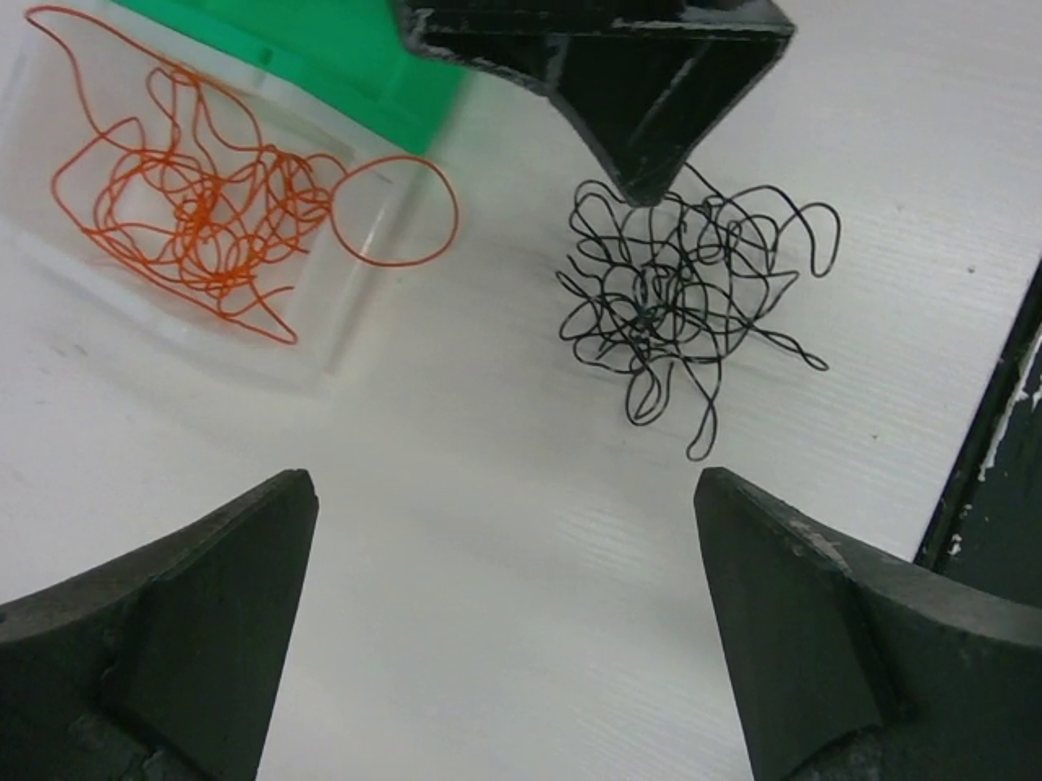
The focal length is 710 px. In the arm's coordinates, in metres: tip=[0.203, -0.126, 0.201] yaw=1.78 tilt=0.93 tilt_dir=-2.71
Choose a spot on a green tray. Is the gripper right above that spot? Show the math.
Green tray: pixel (321, 41)
Where the gripper would land: (623, 439)
Offset right in the image ≈ -0.154 m
Offset up in the image ≈ 0.208 m
Image right, in the arm's axes = (cos(yaw), sin(yaw)) = (cos(1.78), sin(1.78)) = (-0.208, 0.978)
Image up, in the arm's axes = (-sin(yaw), cos(yaw)) = (-0.978, -0.208)
Move = offset right · image right + offset up · image up = -0.154 · (-0.208, 0.978) + 0.208 · (-0.978, -0.208) = (-0.171, -0.194) m
Goal = tip + move = (0.203, -0.126) + (-0.171, -0.194) = (0.032, -0.320) m
Distance to move = √((-0.171)² + (-0.194)²) = 0.259 m
Lined up (within 0.02 m)? 0.259 ≥ 0.02, so no
